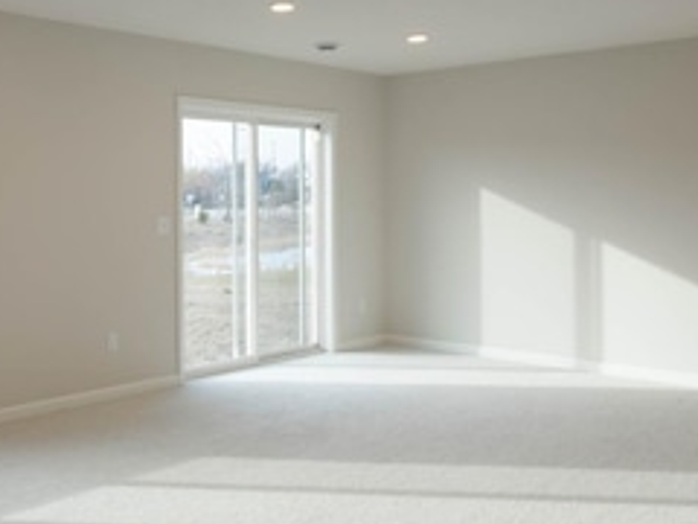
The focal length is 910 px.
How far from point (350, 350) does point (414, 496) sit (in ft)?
12.6

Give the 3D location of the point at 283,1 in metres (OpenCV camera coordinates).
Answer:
(-0.40, -1.54, 5.33)

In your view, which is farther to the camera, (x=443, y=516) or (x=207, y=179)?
(x=207, y=179)

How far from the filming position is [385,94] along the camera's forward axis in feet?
28.5

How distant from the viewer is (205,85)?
22.1 feet

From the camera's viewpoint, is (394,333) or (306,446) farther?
(394,333)

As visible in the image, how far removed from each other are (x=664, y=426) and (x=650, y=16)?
8.38 ft

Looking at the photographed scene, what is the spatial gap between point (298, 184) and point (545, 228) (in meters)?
2.01

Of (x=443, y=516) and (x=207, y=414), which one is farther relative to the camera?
(x=207, y=414)

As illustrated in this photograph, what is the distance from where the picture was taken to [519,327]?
816 cm

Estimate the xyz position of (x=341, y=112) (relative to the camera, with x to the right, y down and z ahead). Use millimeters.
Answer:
(-101, -1328, 8158)

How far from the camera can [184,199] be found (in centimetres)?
671

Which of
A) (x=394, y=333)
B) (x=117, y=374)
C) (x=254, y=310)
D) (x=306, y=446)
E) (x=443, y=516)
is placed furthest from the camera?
(x=394, y=333)

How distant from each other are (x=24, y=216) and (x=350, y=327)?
365 centimetres

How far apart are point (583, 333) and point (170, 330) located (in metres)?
3.31

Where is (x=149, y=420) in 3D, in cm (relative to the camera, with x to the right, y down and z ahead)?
(-123, 97, 555)

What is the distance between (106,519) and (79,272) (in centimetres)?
233

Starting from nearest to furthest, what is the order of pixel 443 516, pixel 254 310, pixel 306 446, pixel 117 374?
pixel 443 516 < pixel 306 446 < pixel 117 374 < pixel 254 310

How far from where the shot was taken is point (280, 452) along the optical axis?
505 cm

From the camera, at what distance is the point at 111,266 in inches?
238

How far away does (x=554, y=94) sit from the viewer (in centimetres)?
783

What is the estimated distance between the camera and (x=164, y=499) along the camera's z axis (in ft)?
13.7

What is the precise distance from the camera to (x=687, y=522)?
171 inches
